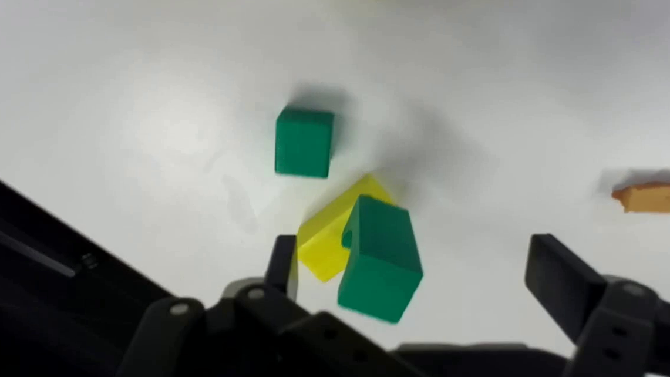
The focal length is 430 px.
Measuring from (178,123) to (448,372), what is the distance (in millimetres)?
216

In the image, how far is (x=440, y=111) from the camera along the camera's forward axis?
243mm

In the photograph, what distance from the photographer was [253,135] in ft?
0.835

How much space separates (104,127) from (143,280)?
1047 millimetres

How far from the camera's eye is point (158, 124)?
255 millimetres

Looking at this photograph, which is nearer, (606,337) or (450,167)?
(606,337)

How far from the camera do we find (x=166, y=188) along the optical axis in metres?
0.271

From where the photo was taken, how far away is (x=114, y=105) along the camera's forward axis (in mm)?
251

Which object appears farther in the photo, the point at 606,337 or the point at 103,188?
the point at 103,188

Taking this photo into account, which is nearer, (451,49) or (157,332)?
(157,332)

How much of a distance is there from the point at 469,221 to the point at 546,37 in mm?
112

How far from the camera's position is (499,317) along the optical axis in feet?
0.982

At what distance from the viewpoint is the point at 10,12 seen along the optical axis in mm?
233

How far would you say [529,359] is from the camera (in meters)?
0.092

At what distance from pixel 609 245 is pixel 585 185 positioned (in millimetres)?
48

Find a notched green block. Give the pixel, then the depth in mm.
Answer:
(386, 258), 182 mm

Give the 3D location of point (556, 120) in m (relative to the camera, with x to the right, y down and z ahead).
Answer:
(0.124, -0.038, 0.241)

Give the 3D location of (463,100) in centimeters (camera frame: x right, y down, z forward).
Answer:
(7.1, -4.9, 24.0)

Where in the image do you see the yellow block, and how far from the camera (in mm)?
(326, 244), 248 mm
